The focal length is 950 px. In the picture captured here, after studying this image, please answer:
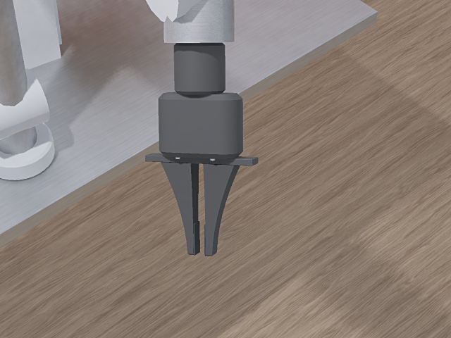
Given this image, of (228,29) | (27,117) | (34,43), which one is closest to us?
(228,29)

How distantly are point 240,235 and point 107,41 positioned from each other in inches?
33.50

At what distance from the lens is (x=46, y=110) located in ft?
4.46

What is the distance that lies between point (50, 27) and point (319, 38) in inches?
18.18

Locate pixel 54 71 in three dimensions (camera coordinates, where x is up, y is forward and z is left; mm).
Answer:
(163, 1580, 285)

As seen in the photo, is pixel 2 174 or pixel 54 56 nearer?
pixel 2 174

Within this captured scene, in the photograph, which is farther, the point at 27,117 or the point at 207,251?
the point at 27,117

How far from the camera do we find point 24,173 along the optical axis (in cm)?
140.1

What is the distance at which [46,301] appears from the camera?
2.21 metres

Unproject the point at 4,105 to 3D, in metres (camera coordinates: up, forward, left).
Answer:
(0.088, 1.327, 0.309)

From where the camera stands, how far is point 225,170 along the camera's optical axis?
857mm

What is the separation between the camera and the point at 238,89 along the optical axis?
1.56 meters

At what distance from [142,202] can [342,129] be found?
0.60m

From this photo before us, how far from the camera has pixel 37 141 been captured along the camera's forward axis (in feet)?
4.65

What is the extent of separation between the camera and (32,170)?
1403 mm

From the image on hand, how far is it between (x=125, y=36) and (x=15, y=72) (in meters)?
0.38

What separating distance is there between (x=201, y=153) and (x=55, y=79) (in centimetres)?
76.9

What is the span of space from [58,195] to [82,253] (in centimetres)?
93.3

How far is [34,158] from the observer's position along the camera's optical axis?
54.96 inches

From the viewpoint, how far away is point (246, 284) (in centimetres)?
225.4

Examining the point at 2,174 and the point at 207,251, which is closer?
the point at 207,251

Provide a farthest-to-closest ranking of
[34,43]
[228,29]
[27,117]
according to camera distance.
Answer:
[34,43], [27,117], [228,29]

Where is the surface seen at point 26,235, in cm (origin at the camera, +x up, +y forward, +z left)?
(-16.4, 234.1, 49.2)
